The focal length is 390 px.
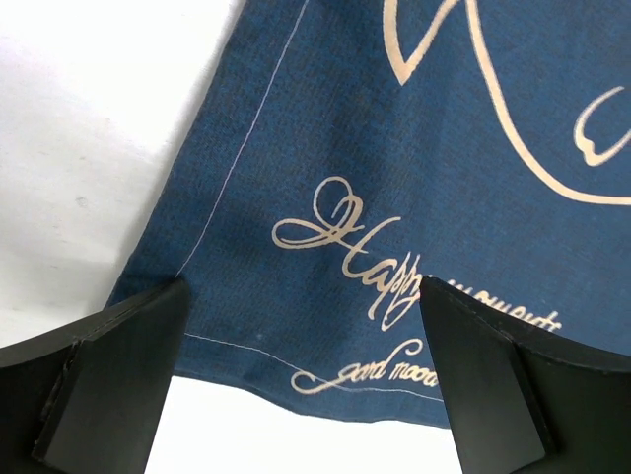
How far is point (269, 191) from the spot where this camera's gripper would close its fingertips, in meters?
0.038

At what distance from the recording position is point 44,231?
0.403 feet

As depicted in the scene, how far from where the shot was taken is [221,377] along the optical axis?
165 mm

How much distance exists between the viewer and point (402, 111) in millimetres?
143

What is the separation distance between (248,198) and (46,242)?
6.7 centimetres

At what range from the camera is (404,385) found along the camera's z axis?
20.4 centimetres

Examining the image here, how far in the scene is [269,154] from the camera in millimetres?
134

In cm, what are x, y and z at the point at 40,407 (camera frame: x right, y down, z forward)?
(-5.2, 3.1, 7.2)

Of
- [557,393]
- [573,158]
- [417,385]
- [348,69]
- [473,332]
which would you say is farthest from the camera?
[417,385]

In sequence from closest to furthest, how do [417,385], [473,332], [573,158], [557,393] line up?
[557,393]
[473,332]
[573,158]
[417,385]

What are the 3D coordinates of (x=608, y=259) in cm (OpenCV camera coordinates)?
(16.6, 1.0, 21.7)

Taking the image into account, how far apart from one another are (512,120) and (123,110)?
5.82 inches

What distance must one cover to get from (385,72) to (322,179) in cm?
4.3

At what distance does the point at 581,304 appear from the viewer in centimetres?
22.6

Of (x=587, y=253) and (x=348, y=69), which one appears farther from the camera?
(x=587, y=253)

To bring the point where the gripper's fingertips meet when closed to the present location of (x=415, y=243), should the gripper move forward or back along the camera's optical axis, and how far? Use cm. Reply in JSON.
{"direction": "forward", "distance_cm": 1.9}

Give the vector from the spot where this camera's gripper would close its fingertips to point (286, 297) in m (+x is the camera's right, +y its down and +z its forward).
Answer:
(-0.007, 0.006, 0.010)

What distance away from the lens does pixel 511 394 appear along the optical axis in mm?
81

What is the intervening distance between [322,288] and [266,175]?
0.055 metres

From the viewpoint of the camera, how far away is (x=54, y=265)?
5.02 inches

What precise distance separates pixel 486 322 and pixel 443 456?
0.194 meters

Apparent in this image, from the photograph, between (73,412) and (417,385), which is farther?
(417,385)

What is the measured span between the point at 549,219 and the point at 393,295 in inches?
3.51

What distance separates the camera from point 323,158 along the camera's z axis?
141 millimetres

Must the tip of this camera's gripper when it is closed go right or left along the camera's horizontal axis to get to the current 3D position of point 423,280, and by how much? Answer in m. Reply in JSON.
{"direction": "right", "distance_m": 0.049}

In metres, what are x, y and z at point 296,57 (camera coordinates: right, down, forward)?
(-0.007, -0.060, 0.124)

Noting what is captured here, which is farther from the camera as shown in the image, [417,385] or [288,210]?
[417,385]
